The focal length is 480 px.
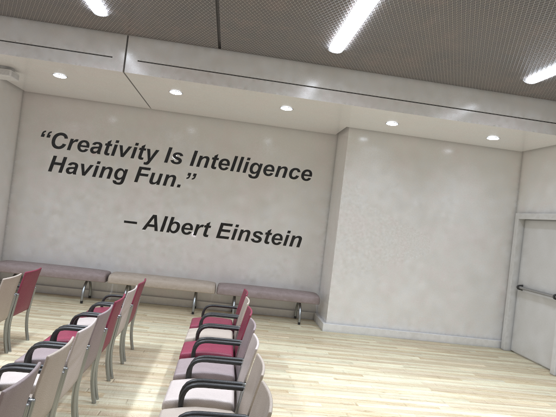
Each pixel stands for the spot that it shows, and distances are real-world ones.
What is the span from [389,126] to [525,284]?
358cm

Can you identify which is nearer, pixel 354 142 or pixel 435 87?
pixel 435 87

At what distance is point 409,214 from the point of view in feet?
27.5

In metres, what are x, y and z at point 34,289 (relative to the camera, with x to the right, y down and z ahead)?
(-2.93, 0.96, 5.79)

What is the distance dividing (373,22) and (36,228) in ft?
22.2

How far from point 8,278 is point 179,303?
13.5ft

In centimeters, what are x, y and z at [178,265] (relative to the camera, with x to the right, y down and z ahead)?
(-183, 103, 882)

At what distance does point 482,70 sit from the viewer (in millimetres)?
6135

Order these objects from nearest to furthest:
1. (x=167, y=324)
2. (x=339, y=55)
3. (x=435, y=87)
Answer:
(x=339, y=55), (x=435, y=87), (x=167, y=324)

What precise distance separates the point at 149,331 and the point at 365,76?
4.72 meters

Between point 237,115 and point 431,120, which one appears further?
point 237,115

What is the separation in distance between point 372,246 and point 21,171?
632 cm

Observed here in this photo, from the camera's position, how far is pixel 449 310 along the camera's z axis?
847 centimetres

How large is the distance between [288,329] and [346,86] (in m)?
3.99

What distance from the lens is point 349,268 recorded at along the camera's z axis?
8.28 meters

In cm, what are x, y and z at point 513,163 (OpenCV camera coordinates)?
(420, -81, 860)

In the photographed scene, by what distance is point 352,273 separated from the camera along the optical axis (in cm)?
829

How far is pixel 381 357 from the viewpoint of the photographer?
696 centimetres

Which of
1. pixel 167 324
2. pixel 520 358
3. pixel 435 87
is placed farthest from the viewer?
pixel 520 358

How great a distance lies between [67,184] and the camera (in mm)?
8624

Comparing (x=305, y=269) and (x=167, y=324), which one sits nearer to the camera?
(x=167, y=324)

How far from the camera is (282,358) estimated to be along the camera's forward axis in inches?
249

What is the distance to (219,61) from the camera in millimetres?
6542
